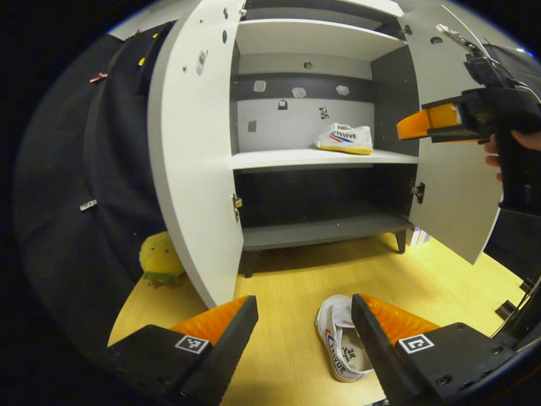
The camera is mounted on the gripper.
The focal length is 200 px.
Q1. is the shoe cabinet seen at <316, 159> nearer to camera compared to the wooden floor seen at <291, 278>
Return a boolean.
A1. True

